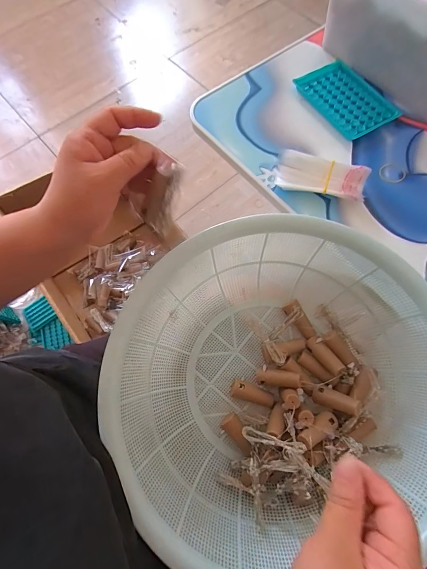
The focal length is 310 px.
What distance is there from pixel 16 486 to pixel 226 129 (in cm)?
43.4

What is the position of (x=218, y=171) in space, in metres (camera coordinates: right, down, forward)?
(0.016, -0.381, 1.045)

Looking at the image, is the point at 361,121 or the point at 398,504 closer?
the point at 398,504

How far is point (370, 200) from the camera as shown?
15.24 inches

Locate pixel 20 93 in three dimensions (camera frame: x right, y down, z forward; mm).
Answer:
(-745, -737, 1196)

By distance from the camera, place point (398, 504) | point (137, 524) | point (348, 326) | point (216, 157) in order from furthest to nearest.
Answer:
point (216, 157) → point (348, 326) → point (137, 524) → point (398, 504)

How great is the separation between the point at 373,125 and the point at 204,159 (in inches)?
29.21

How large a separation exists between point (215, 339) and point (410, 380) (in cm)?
21.9

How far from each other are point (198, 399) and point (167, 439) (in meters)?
0.058

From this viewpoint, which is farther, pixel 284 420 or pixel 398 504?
pixel 284 420

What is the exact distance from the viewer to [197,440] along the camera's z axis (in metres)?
0.359

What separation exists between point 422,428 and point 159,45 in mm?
1632

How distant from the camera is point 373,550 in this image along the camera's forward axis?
0.615ft

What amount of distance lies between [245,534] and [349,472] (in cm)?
15.1

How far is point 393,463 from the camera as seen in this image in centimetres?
31.3

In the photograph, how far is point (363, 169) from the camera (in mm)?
360

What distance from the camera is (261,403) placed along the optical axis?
358 mm

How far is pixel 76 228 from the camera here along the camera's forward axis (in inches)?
10.26

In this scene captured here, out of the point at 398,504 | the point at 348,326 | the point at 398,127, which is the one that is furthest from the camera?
the point at 398,127

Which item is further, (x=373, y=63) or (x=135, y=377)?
(x=373, y=63)

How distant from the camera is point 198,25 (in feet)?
4.291

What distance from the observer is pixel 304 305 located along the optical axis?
15.61 inches

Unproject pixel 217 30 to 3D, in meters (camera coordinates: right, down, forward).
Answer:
(0.018, -1.073, 1.310)
